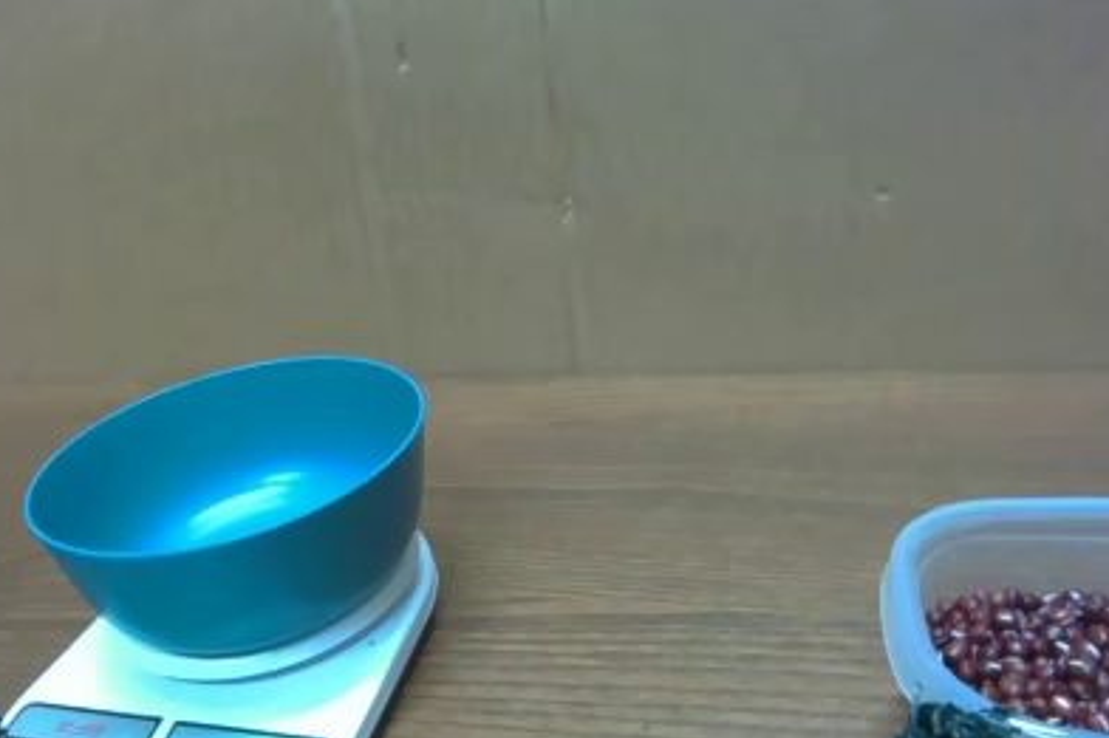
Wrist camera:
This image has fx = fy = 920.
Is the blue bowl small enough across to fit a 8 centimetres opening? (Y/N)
N
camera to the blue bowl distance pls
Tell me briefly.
Roughly 45.5 centimetres from the viewpoint.
